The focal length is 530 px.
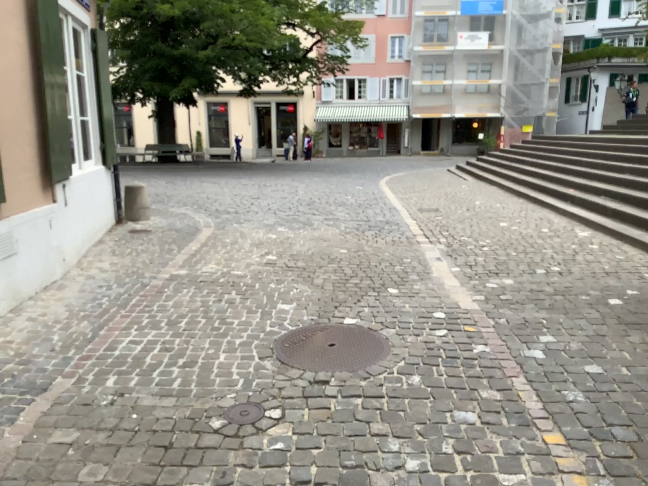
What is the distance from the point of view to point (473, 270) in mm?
4613

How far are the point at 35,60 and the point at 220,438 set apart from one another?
11.1ft

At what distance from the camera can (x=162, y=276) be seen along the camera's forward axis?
4.41 metres

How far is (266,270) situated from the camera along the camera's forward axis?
461cm

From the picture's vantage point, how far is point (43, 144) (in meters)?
4.17

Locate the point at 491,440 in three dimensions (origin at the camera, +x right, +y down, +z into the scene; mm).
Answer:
(732, 838, 2252)

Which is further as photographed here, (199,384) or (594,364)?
(594,364)

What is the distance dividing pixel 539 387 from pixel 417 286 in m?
1.64

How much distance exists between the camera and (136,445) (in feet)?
7.29

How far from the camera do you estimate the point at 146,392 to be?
2637 millimetres

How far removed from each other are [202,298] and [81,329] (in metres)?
0.86

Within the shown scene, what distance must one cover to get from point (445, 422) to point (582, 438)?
1.87ft

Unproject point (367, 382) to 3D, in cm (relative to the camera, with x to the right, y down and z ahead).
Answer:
(25, 72, 275)

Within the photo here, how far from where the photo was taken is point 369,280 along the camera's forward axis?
4.38 metres

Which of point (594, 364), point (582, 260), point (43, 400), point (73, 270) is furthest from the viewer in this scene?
point (582, 260)

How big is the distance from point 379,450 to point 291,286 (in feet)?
7.10

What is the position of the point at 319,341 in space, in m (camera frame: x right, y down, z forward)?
(0.00, 0.60, 3.21)

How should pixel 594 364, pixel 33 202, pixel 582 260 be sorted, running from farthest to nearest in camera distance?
pixel 582 260, pixel 33 202, pixel 594 364

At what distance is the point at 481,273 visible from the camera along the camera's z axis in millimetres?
4539

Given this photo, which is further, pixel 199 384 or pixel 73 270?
pixel 73 270

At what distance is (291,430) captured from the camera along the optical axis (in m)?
2.33

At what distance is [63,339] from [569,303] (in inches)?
134
